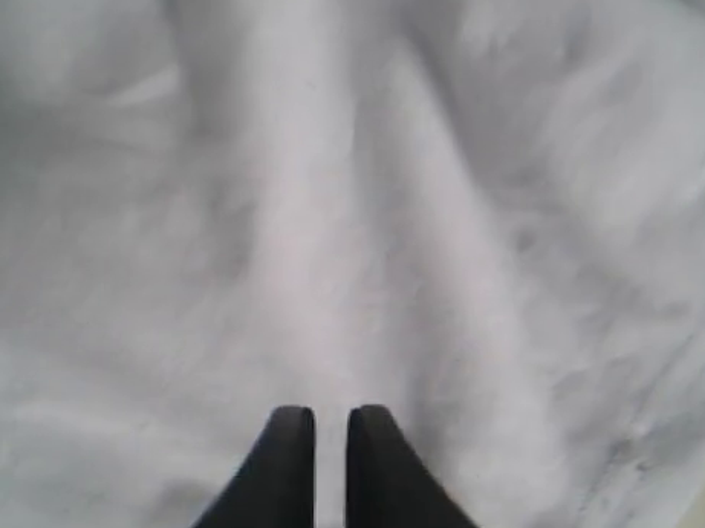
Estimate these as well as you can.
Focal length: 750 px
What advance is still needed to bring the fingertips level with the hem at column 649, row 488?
approx. 1.8 in
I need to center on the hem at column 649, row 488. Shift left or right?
right
